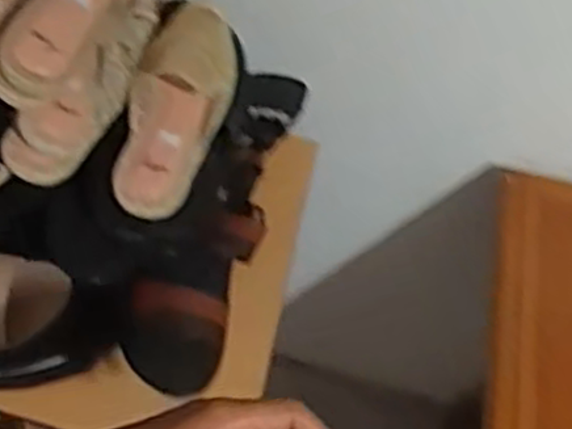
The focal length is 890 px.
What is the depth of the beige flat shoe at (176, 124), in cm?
81.4
